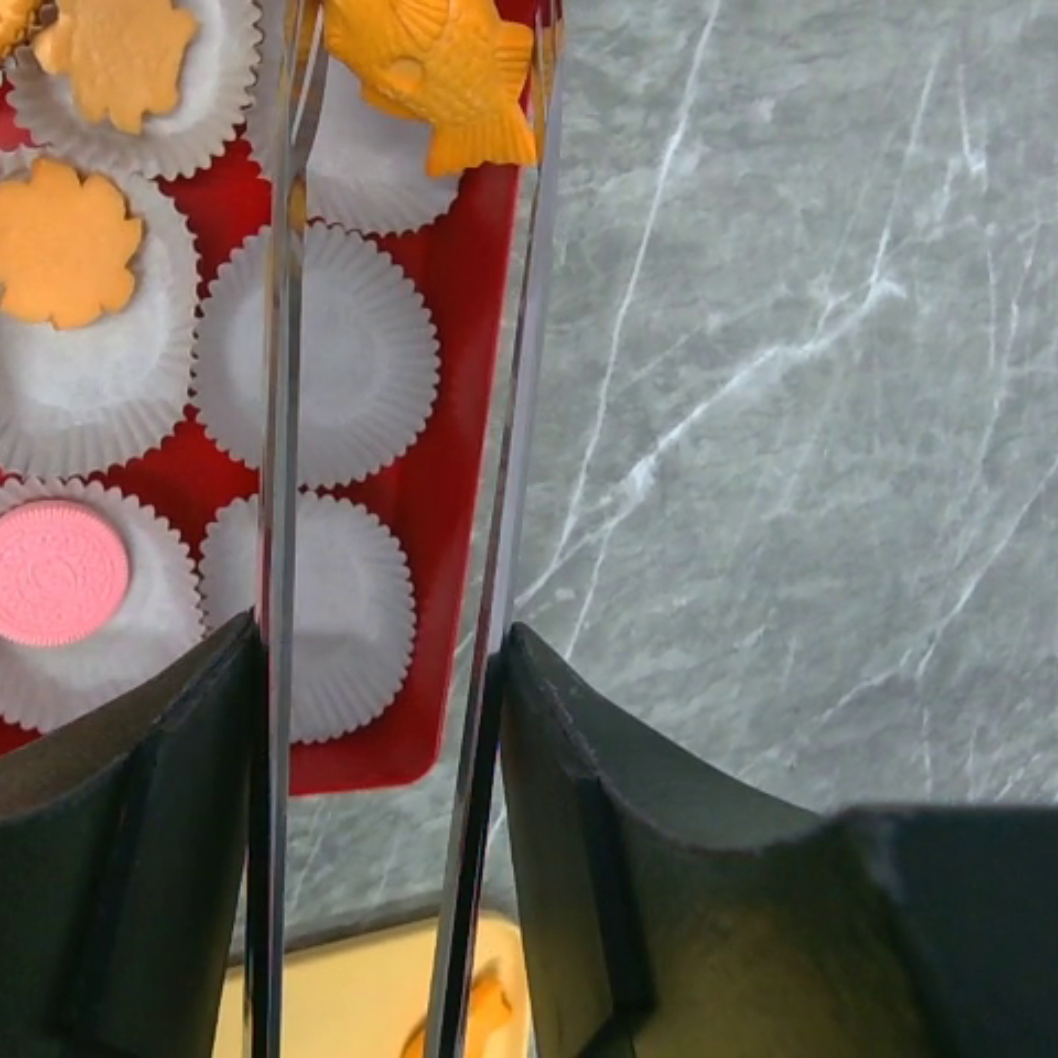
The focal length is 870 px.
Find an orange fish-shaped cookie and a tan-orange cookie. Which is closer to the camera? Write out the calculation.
Orange fish-shaped cookie: at (444, 65), depth: about 15.6 cm
Tan-orange cookie: at (60, 241), depth: about 22.4 cm
Depths: 15.6 < 22.4
Closer: orange fish-shaped cookie
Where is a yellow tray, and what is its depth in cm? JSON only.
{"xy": [360, 990], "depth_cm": 35.0}
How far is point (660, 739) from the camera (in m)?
0.09
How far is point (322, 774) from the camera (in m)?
0.26
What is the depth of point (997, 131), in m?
0.37
